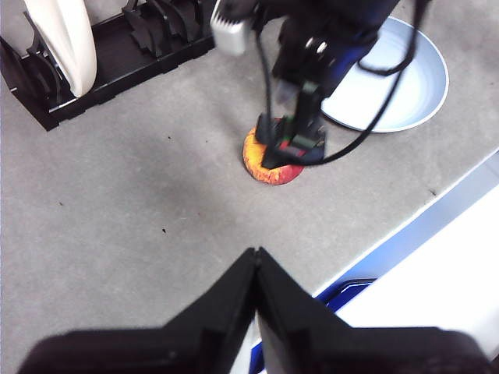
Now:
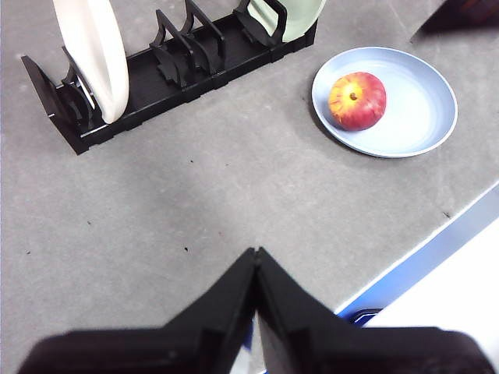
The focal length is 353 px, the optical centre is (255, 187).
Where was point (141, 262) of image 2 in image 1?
[117, 244]
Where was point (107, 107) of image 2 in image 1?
[76, 80]
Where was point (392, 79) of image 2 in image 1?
[382, 47]
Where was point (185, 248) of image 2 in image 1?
[163, 230]
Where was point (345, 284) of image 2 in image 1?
[327, 265]
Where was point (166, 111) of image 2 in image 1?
[141, 82]
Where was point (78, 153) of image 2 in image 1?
[47, 130]
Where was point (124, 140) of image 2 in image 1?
[96, 115]
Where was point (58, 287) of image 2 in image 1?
[31, 271]
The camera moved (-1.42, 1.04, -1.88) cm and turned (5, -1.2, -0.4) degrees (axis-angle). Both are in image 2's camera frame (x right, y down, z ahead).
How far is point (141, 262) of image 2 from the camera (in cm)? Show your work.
Match in image 1: (117, 244)
Lens distortion: small
Corrected for the turn = (117, 244) rotated by (-5, 1.2, 0.4) degrees = (123, 275)
Shift in x = 123 - 141 = -18 px
Pixels from centre = 123 - 255 = -132 px
Depth = (focal length * move right - pixels from centre * move ahead) / shift = (353 * (-1.42) - (-132) * (-1.88)) / (-18) = (-501.26 - 248.16) / (-18) = -749.42 / (-18) = 41.6 cm
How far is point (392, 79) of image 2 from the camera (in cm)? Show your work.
Match in image 1: (382, 47)
Lens distortion: small
Corrected for the turn = (382, 47) rotated by (-5, 1.2, 0.4) degrees = (387, 82)
Shift in x = 387 - 392 = -5 px, too small to triangulate
Depth ~ 53.4 cm
